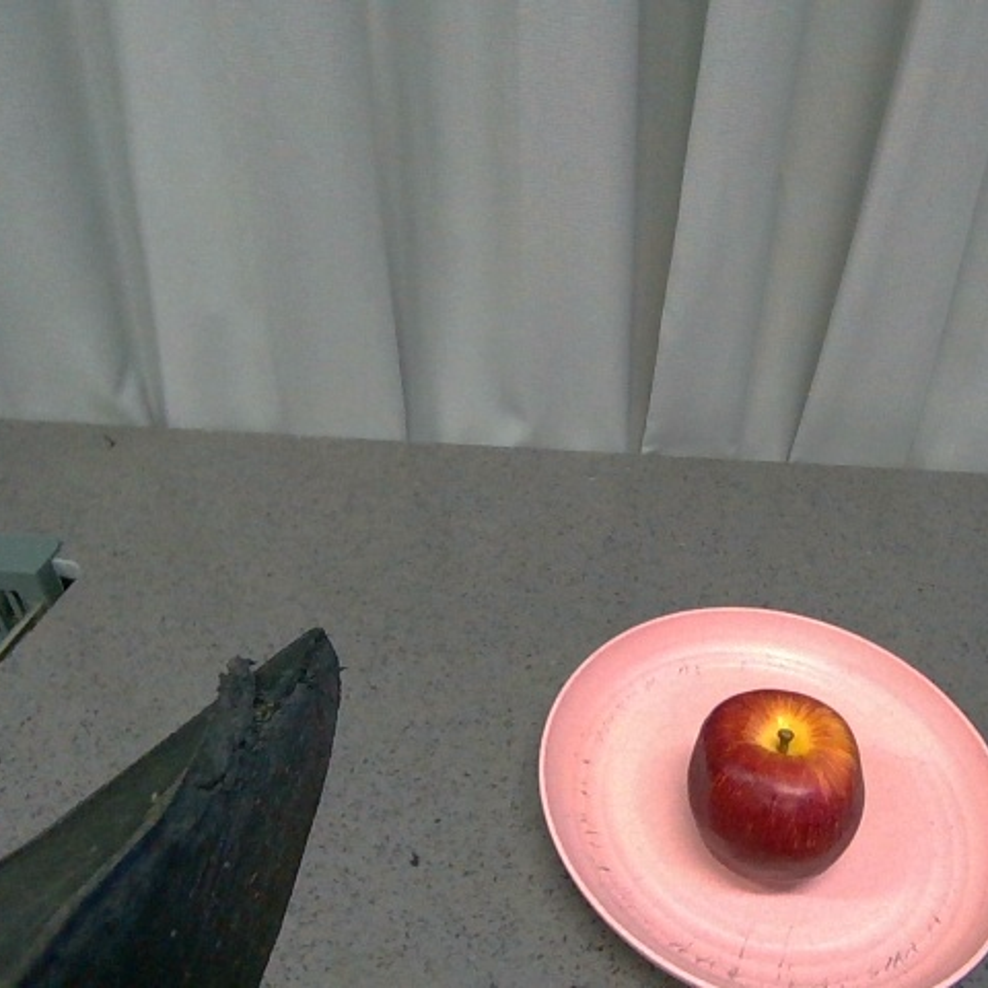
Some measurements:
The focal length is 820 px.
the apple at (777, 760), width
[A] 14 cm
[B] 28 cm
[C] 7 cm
C
